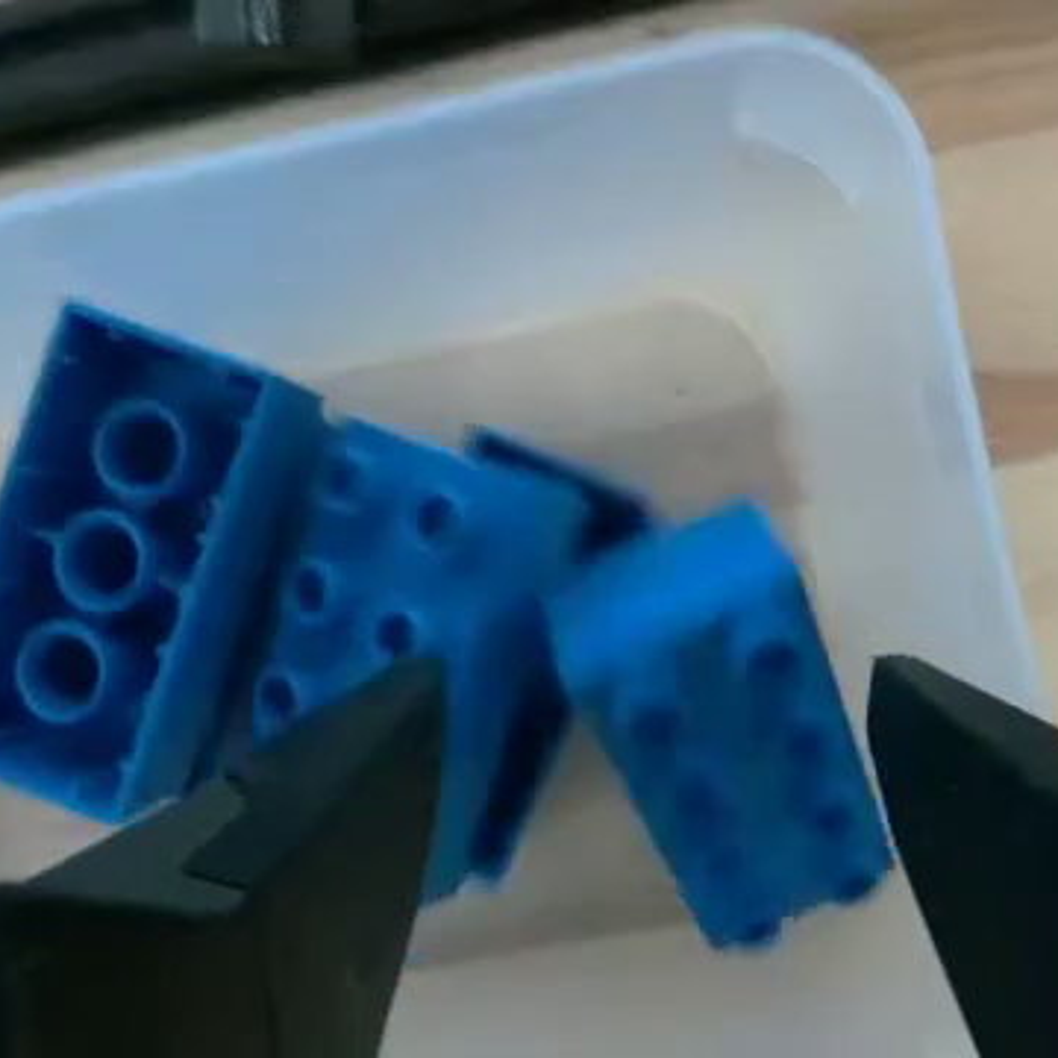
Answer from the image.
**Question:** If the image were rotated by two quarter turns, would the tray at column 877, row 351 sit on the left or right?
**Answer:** left

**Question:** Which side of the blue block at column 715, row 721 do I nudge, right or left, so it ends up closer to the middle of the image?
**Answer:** right

